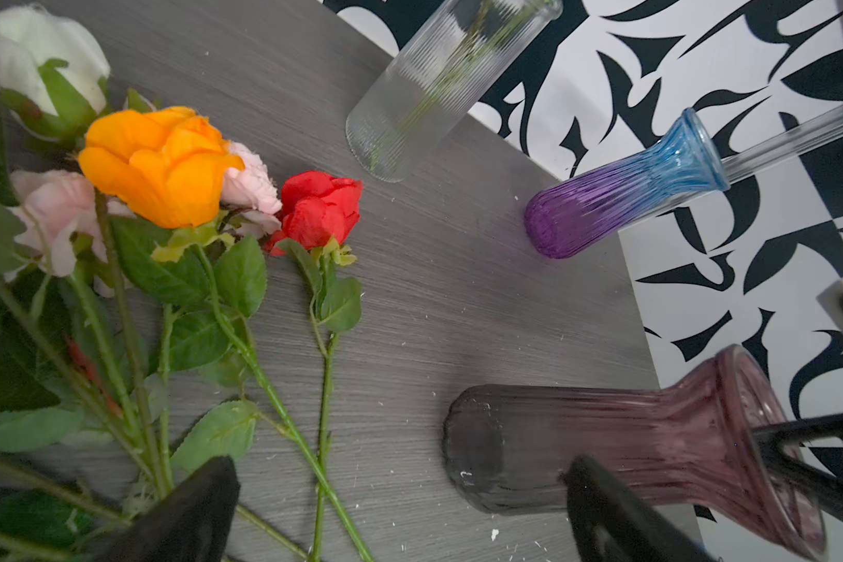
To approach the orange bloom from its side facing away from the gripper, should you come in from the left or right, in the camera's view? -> left
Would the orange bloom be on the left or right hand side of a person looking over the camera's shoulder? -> left
